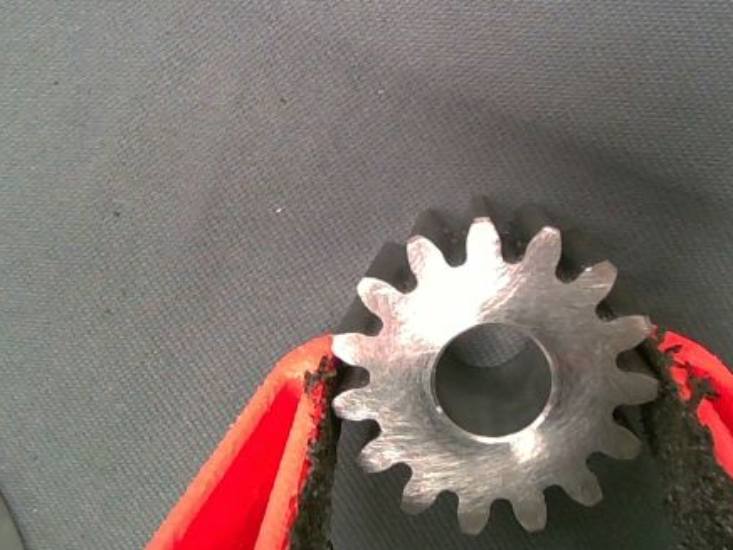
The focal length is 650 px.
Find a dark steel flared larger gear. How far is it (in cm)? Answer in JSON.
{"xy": [483, 468], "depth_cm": 8.1}
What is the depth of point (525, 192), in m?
0.102
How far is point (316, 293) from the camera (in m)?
0.106
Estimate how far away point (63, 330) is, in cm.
10.9
